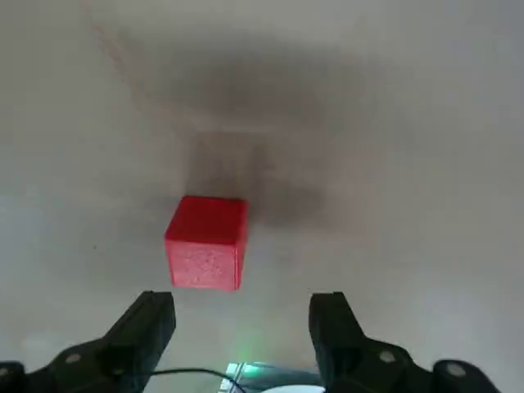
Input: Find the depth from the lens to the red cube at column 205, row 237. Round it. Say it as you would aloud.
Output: Twenty centimetres.
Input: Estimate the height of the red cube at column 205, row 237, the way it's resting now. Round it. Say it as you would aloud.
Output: Five centimetres.
